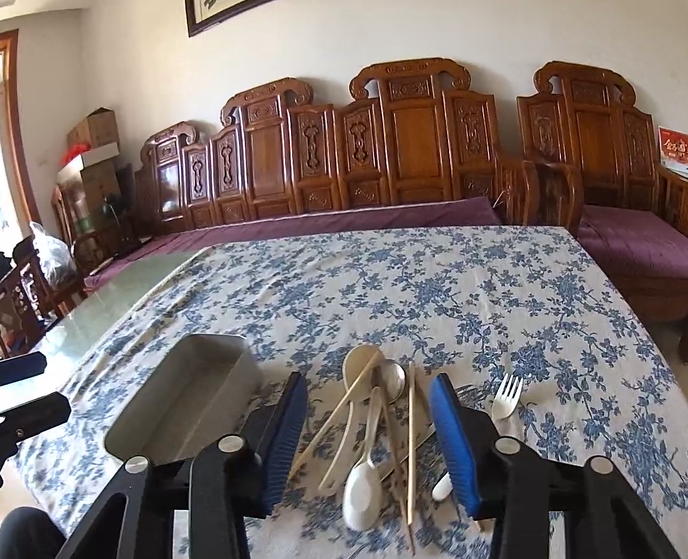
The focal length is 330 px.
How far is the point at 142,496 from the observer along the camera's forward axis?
0.170ft

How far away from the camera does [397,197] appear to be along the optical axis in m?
1.36

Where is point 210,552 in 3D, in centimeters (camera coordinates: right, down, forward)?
(-2.6, 4.8, 4.0)

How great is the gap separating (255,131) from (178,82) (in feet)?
2.24

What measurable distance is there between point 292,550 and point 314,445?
4.26 inches

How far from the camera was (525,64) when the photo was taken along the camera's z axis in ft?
3.39

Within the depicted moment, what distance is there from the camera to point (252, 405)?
354 millimetres

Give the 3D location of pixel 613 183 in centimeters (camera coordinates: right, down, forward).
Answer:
(114.3, -44.3, 101.2)

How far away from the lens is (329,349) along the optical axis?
423 mm

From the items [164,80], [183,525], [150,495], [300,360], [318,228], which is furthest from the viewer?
[164,80]

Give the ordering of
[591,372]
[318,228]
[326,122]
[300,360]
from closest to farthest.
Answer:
[591,372] → [300,360] → [318,228] → [326,122]

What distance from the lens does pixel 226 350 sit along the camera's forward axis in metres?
0.41

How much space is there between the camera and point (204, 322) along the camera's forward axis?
0.54 metres

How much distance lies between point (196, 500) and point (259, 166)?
1.63 metres

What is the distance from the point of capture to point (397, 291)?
52.2cm

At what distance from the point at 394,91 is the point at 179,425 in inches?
54.93

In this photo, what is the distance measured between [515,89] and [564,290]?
1.15 metres

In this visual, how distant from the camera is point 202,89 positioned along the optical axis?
1483mm

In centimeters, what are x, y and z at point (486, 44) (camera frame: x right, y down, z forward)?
(58.4, -103.6, 104.9)

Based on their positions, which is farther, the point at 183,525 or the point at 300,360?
the point at 300,360

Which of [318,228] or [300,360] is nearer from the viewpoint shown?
[300,360]

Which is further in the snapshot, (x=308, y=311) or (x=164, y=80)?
(x=164, y=80)

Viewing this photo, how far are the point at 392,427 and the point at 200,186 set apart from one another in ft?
5.69
